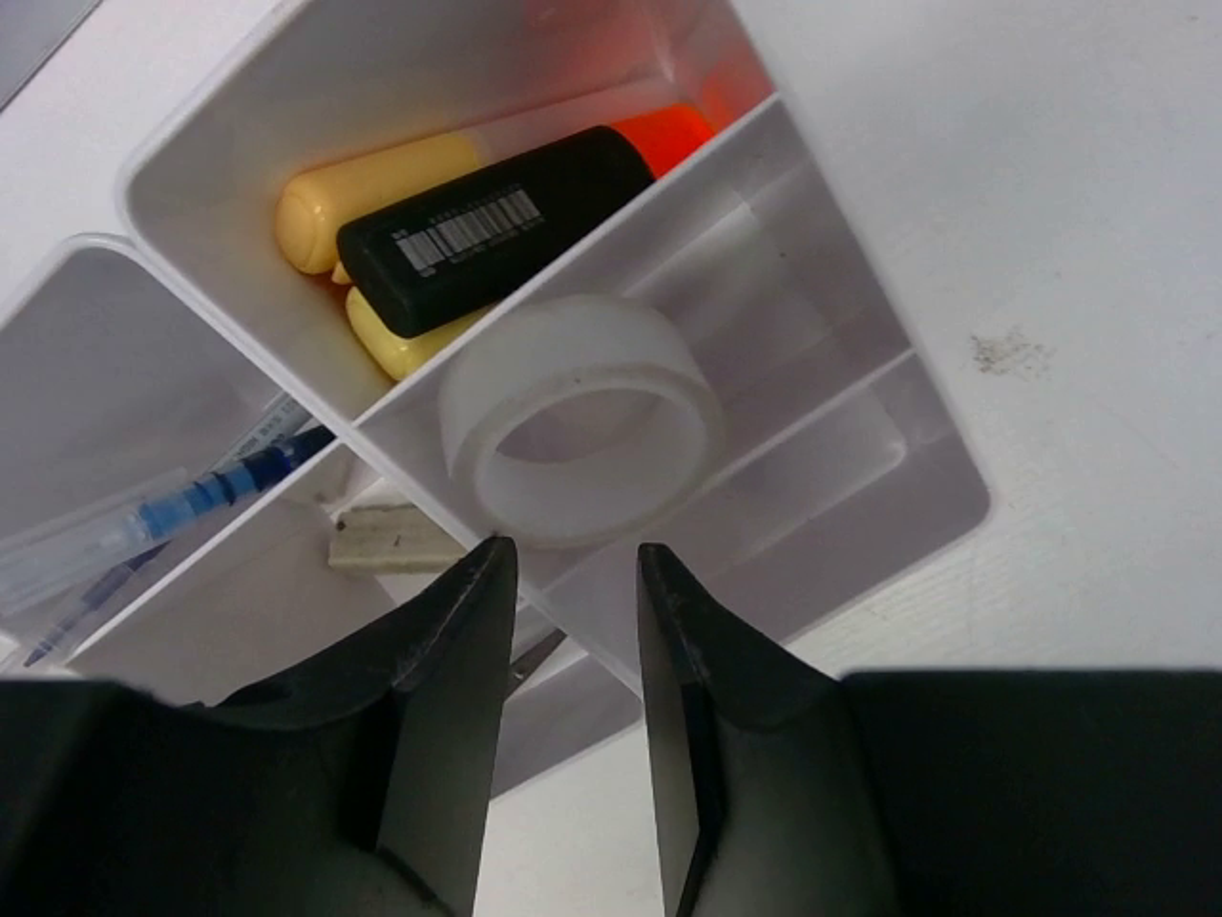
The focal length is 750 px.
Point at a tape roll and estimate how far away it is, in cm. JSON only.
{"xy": [548, 354], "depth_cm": 12.7}
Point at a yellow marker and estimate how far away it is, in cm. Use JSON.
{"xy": [401, 354], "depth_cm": 14.4}
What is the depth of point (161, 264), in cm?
11.8
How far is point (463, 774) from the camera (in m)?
0.105
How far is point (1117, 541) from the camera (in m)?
0.229
